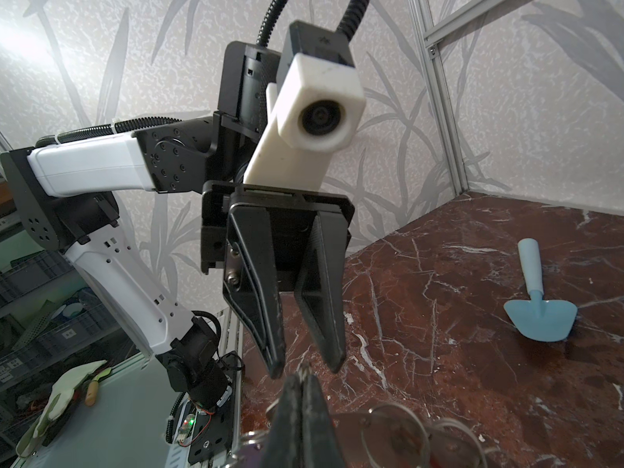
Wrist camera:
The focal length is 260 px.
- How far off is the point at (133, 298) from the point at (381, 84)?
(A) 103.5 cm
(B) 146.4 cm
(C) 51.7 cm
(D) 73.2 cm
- (D)
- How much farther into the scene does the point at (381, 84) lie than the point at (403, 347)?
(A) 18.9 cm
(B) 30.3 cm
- (B)
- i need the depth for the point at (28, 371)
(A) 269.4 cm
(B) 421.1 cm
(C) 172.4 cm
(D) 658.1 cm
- (C)
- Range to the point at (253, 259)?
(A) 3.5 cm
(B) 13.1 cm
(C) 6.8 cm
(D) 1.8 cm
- (B)
